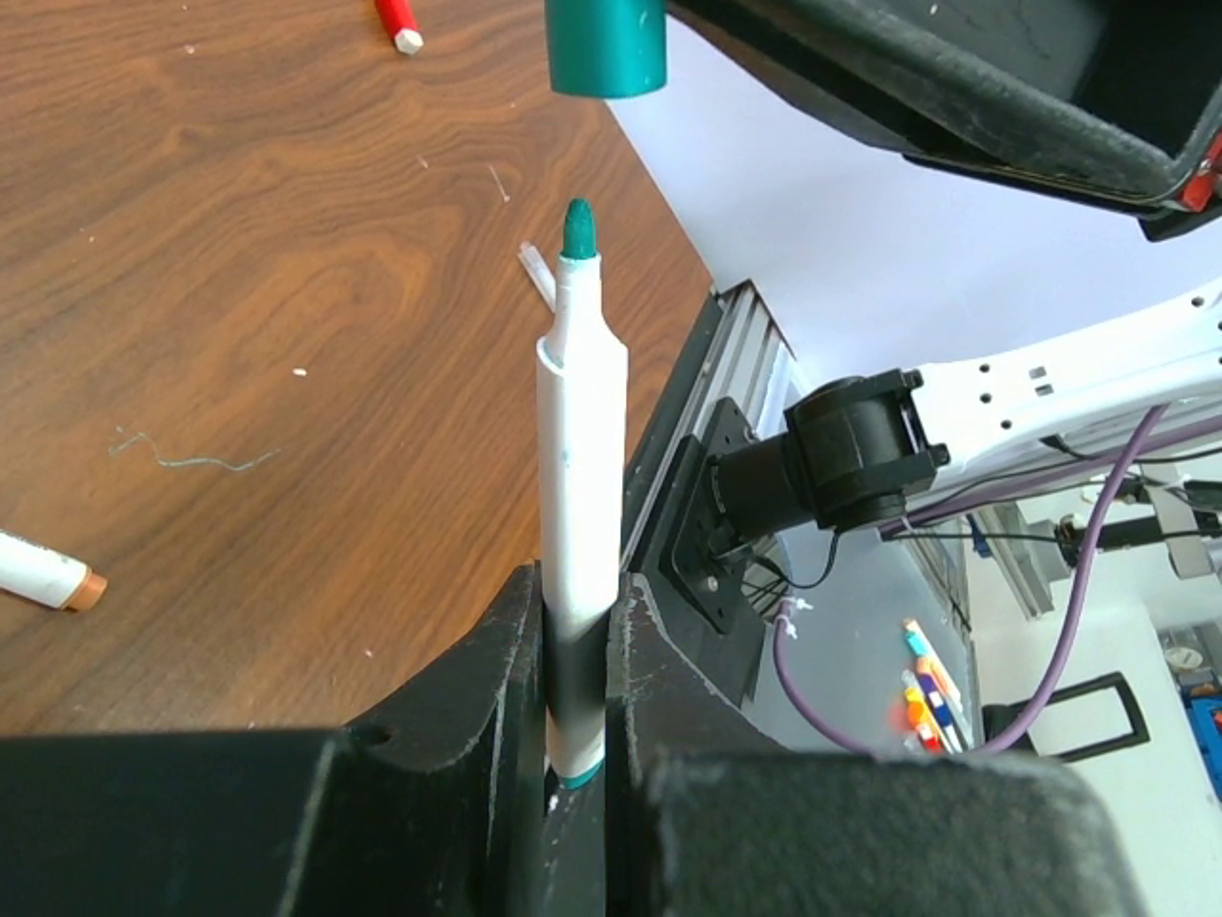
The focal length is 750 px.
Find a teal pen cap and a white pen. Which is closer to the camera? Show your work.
Teal pen cap: pixel (604, 42), depth ≈ 7.1 cm
White pen: pixel (583, 358), depth ≈ 9.8 cm
Comparison: 7.1 < 9.8
Closer to the camera: teal pen cap
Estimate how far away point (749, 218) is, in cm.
71.0
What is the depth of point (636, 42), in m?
0.072
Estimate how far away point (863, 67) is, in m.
0.082
